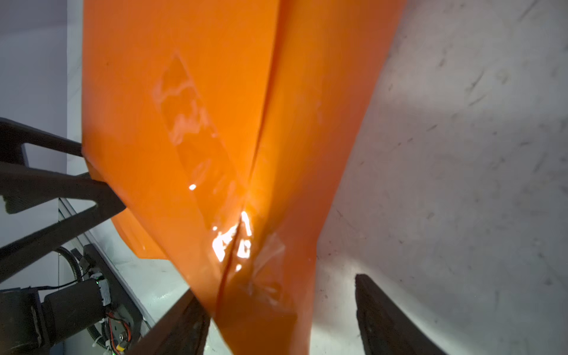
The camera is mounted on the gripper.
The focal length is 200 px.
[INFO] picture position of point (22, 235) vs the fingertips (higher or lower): Higher.
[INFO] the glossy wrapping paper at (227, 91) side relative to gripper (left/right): Left.
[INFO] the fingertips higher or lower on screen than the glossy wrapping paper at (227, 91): Lower.
